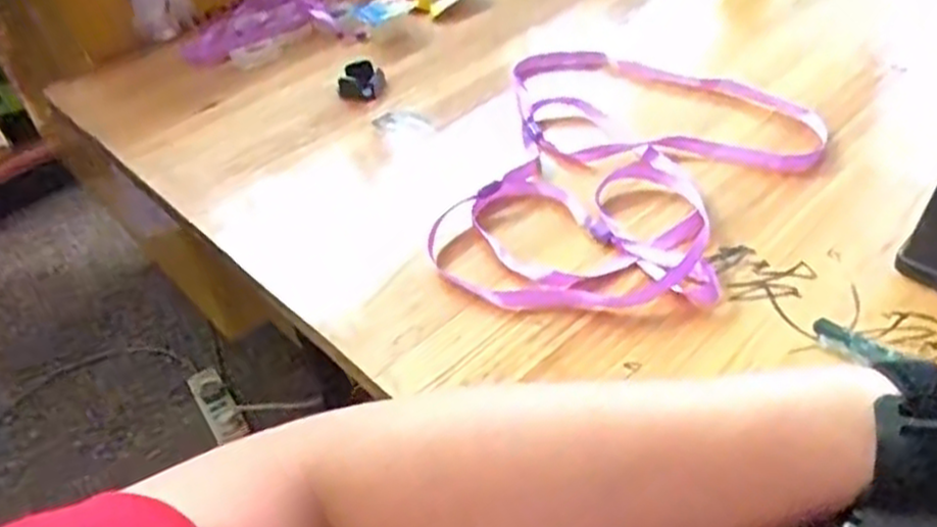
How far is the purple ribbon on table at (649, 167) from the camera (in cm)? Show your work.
Endpoints: (429, 255), (825, 125)
Physical size ≈ 26.1 cm
Size in pixels = √((825 − 429)² + (255 − 125)²) = 417 px
Focal length ≈ 780 px
Depth = focal length × physical size / size in pixels = 780 × 26.1 / 417 = 48.8 cm
